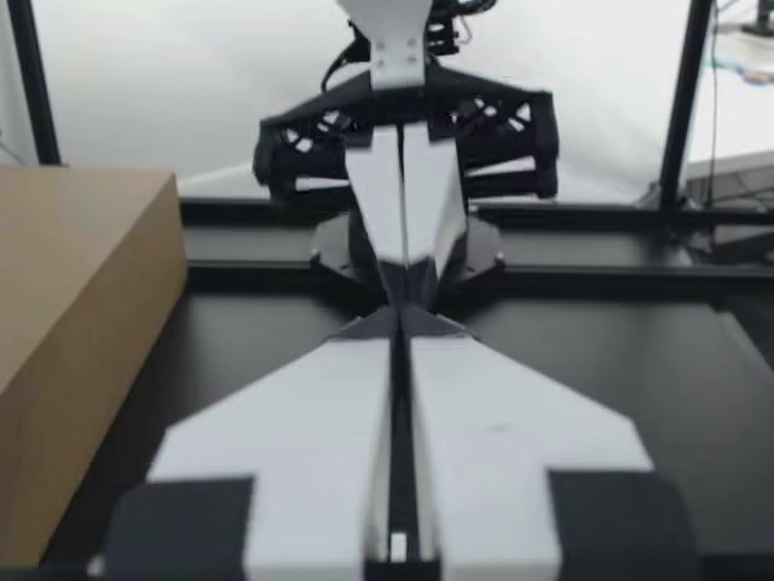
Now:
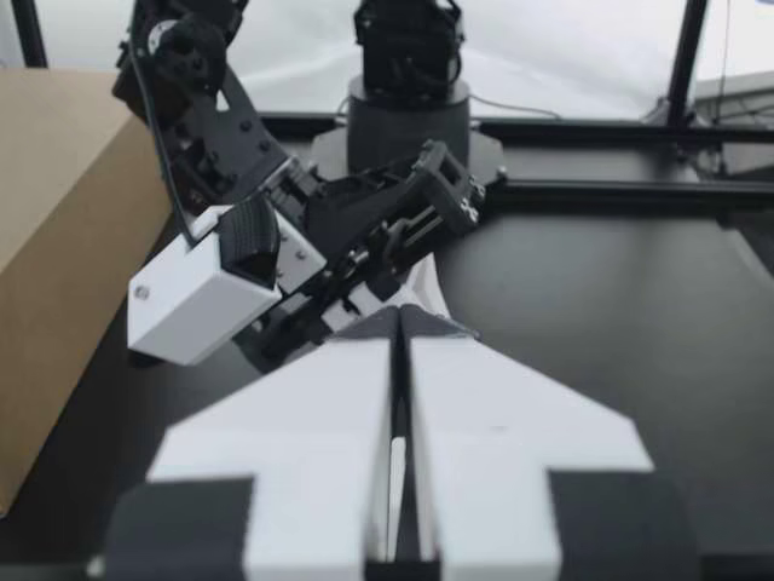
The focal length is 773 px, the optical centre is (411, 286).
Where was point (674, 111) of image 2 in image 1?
[666, 196]
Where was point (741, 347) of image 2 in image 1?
[737, 434]
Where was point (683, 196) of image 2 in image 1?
[677, 281]
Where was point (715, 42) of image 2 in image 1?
[704, 126]
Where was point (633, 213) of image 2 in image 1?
[628, 298]
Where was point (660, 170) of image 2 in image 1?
[654, 254]
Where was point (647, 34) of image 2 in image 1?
[638, 122]
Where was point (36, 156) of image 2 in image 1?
[50, 256]
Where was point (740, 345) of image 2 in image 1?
[736, 432]
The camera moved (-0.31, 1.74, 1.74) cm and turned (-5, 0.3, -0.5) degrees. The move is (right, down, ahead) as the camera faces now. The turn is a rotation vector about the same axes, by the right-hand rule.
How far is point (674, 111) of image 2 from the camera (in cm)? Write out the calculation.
Same point in image 1: (666, 196)
Lens distortion: small
With the camera's turn undone = (666, 196) rotated by (5, -0.3, 0.5) degrees = (666, 129)
Parallax in y = 129 − 111 = 18 px
Pixels from centre = 129 − 286 = -157 px
Depth = (focal length × move down − pixels from centre × move ahead) / parallax = (773 × 1.74 − (-157) × 1.74) / 18 = (1345.02 − (-273.18)) / 18 = 1618.2 / 18 = 89.9 cm
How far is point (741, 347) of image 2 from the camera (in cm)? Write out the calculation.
Same point in image 1: (737, 434)
Lens distortion: small
With the camera's turn undone = (737, 434) rotated by (5, -0.3, 0.5) degrees = (727, 368)
Parallax in y = 368 − 347 = 21 px
Pixels from centre = 368 − 286 = 82 px
Depth = (focal length × move down − pixels from centre × move ahead) / parallax = (773 × 1.74 − 82 × 1.74) / 21 = (1345.02 − 142.68) / 21 = 1202.34 / 21 = 57.3 cm
